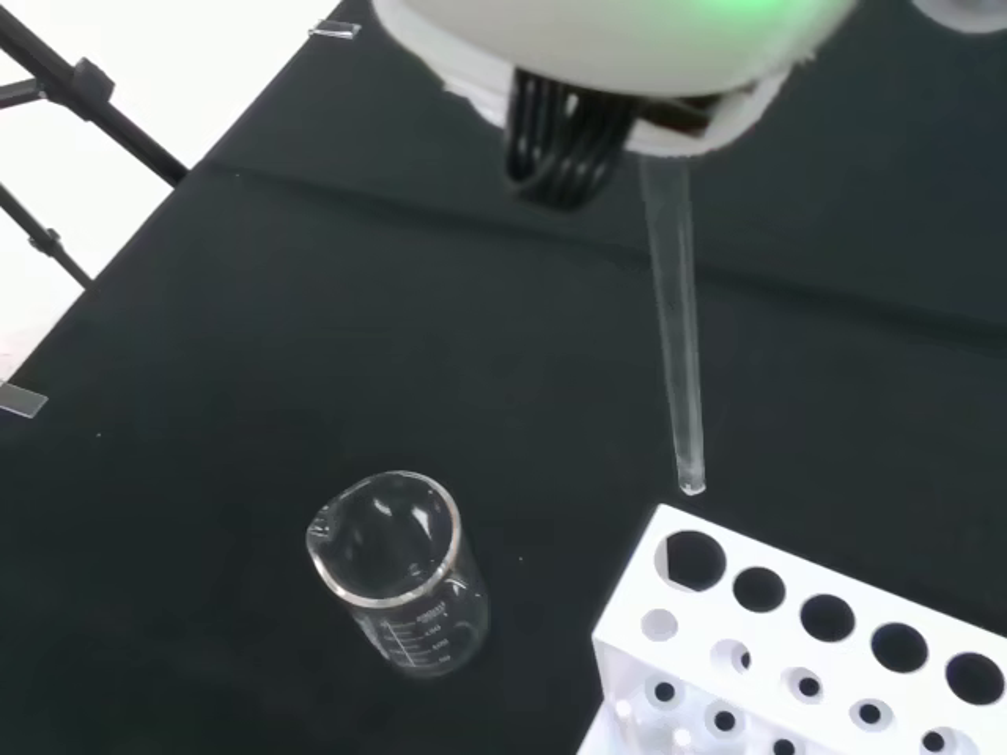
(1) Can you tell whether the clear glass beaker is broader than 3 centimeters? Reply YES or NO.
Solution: YES
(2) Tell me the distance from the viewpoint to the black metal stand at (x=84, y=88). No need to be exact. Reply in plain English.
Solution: Roughly 77 centimeters.
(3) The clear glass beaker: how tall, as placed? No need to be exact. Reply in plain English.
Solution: It's 10 centimeters tall.
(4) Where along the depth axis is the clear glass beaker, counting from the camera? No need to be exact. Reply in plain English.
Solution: About 50 centimeters.
